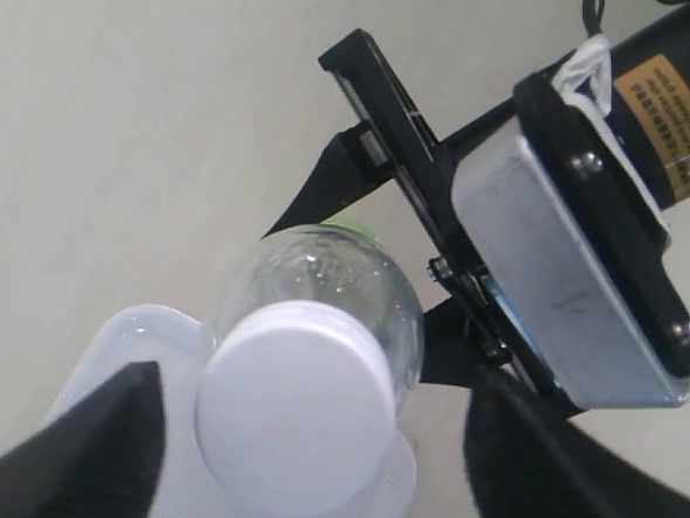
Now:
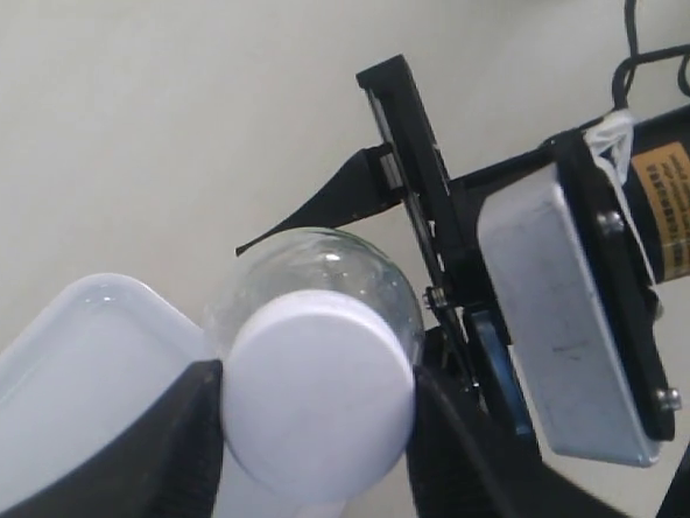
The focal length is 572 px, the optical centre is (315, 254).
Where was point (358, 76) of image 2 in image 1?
[320, 60]
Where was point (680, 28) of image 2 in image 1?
out of view
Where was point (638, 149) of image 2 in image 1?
[619, 72]
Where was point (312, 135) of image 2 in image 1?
[306, 124]
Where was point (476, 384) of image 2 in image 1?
[503, 345]
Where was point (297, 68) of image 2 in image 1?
[277, 60]
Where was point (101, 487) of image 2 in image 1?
on the gripper
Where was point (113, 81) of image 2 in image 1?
[101, 117]
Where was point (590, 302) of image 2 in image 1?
[580, 252]
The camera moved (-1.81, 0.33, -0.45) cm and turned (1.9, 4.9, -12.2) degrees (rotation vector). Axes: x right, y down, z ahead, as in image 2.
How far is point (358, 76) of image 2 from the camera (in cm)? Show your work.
Same point in image 1: (320, 60)
Lens distortion: small
Corrected for the turn = (320, 60) rotated by (-1.9, -4.9, 12.2) degrees = (310, 81)
Parallax in x = 310 - 358 = -48 px
Pixels from centre = 310 - 315 = -5 px
Depth = (focal length * move right - pixels from centre * move ahead) / parallax = (572 * (-1.81) - (-5) * (-0.45)) / (-48) = (-1035.32 - 2.25) / (-48) = -1037.57 / (-48) = 21.6 cm
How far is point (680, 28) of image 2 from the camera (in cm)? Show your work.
Same point in image 1: out of view, so can't triangulate
Depth ≈ 43.0 cm
